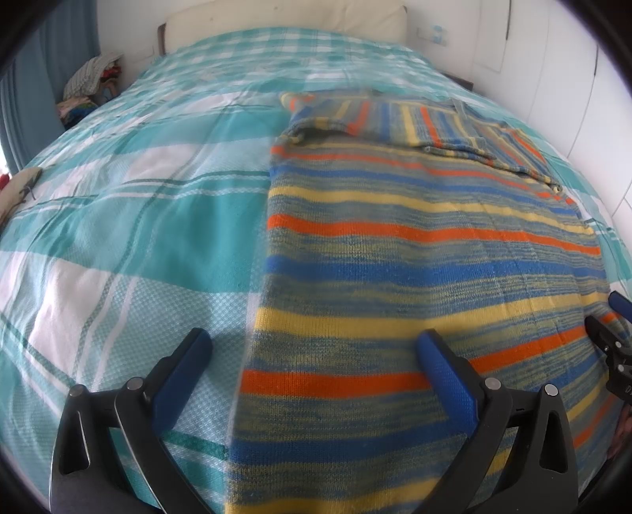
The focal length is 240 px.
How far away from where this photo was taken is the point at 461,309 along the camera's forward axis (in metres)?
0.10

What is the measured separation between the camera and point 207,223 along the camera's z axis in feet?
0.45

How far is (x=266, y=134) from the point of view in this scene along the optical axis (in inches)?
8.54

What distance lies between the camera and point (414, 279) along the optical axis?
0.11 m

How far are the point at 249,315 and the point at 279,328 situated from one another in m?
0.02

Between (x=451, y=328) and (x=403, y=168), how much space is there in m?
0.13

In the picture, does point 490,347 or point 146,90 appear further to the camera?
point 146,90

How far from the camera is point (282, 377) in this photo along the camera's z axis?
3.11 inches

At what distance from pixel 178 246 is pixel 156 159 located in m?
0.15

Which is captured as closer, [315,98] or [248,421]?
[248,421]

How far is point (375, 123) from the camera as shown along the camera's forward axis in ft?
0.73

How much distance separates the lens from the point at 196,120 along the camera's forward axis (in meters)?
0.25

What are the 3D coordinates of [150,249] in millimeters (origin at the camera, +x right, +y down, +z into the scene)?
(-99, -7, 125)

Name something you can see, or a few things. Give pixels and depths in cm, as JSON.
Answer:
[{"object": "teal checked bedspread", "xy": [138, 222], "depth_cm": 14.0}]

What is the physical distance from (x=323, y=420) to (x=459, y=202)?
0.16 m

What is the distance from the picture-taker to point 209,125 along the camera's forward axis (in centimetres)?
23.8

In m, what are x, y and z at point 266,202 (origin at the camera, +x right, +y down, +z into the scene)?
(-0.029, -0.036, 0.145)

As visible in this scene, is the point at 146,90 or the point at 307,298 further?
the point at 146,90
